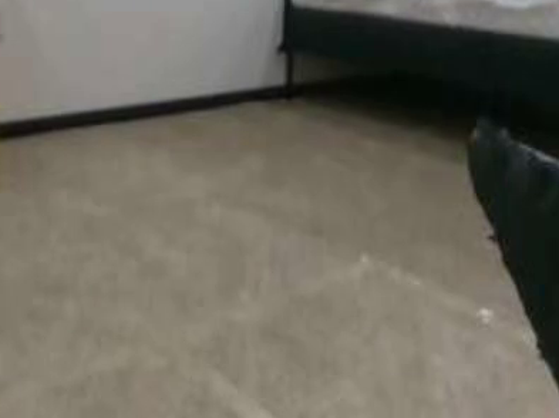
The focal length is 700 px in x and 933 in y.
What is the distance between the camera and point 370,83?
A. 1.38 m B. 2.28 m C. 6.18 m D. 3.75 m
D. 3.75 m
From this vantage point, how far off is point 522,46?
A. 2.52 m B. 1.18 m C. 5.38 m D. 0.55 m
A. 2.52 m
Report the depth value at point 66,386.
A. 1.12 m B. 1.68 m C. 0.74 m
A. 1.12 m
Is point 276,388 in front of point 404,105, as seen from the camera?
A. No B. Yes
B. Yes
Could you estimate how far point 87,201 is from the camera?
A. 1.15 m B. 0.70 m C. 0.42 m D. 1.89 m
D. 1.89 m
